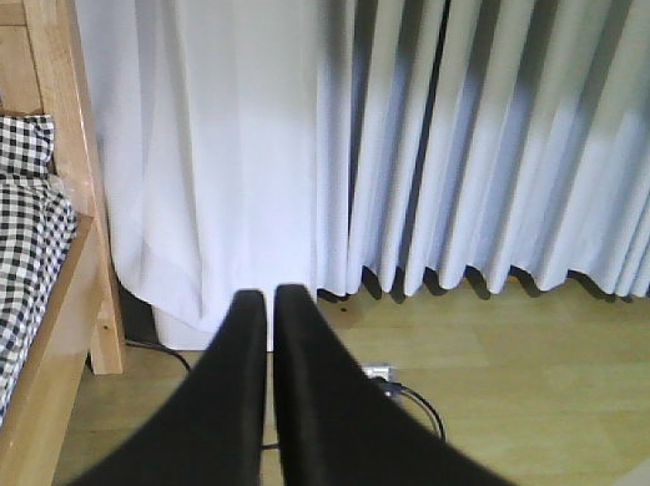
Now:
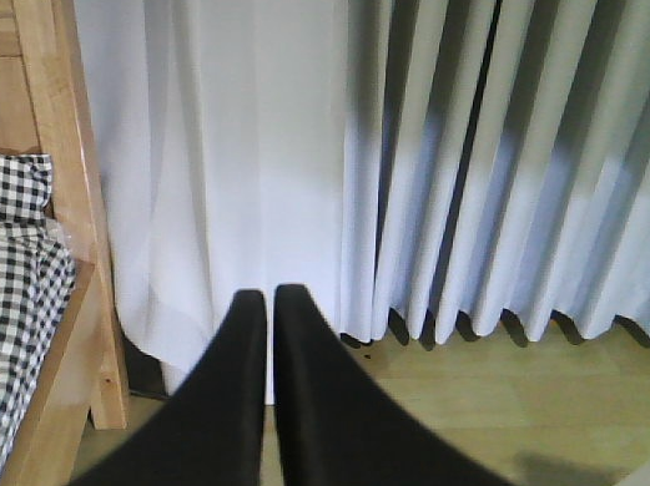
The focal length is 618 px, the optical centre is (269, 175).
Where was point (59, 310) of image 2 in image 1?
[63, 251]
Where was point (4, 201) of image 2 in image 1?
[11, 156]
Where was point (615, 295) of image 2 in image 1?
[568, 249]
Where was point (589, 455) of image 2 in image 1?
[542, 389]
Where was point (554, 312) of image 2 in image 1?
[513, 267]
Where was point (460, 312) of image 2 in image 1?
[428, 268]
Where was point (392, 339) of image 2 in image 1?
[365, 293]
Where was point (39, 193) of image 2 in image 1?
[42, 150]
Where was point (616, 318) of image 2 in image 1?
[570, 272]
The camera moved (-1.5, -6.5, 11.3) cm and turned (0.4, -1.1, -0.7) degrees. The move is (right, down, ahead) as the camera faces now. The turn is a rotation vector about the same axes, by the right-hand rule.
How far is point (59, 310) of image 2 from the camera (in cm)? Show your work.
Same point in image 1: (63, 251)
Lens distortion: small
Corrected for the turn = (63, 251) rotated by (-0.4, 1.1, 0.7) degrees = (75, 252)
Disparity in y = 252 − 310 = -58 px
Pixels from centre = 252 − 175 = 77 px
Depth = (focal length × move down − pixels from centre × move ahead) / disparity = (618 × (-6.5) − 77 × 11.3) / (-58) = (-4017 − 870.1) / (-58) = -4887.1 / (-58) = 84.3 cm
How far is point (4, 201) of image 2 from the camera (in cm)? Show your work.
Same point in image 1: (11, 156)
Lens distortion: small
Corrected for the turn = (11, 156) rotated by (-0.4, 1.1, 0.7) degrees = (25, 157)
Disparity in y = 157 − 201 = -44 px
Pixels from centre = 157 − 175 = -18 px
Depth = (focal length × move down − pixels from centre × move ahead) / disparity = (618 × (-6.5) − (-18) × 11.3) / (-44) = (-4017 − (-203.4)) / (-44) = -3813.6 / (-44) = 86.7 cm
